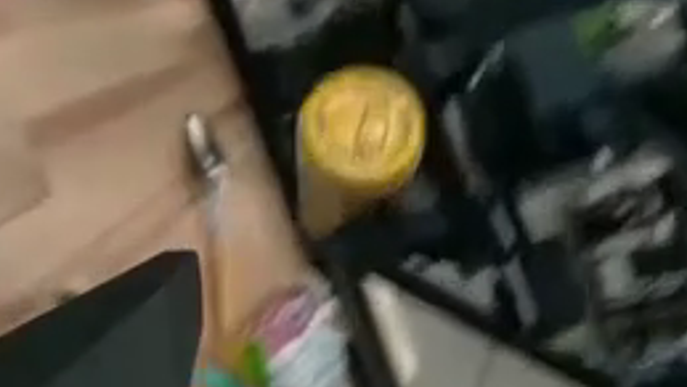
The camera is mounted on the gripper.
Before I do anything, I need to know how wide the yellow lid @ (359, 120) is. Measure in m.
About 0.049 m.

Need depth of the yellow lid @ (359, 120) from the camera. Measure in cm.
About 33.8 cm.

